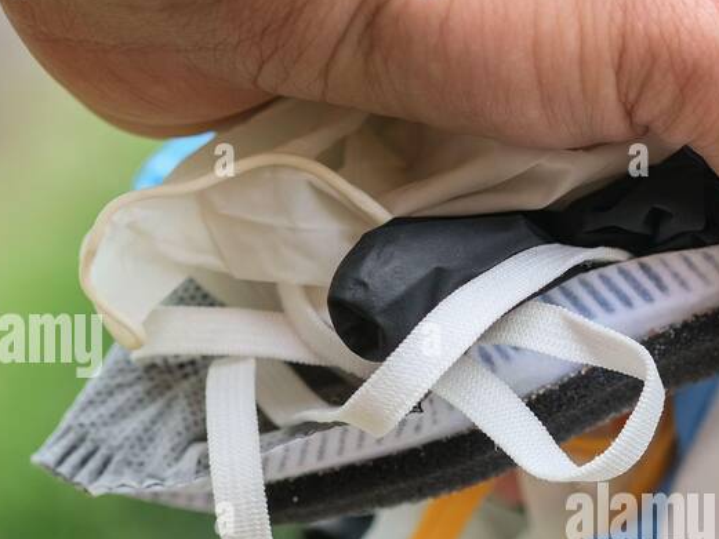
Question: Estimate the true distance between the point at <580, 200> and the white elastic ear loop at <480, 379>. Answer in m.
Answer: About 0.035 m.

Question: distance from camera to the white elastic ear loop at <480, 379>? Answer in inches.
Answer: Approximately 12.9 in.

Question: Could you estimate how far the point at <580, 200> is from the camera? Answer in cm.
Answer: Approximately 34.2 cm.

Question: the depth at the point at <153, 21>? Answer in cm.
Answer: Roughly 30.0 cm from the viewpoint.

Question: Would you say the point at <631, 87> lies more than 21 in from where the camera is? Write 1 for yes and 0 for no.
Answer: 0

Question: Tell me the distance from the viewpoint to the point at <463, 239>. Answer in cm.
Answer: 32.7 cm.

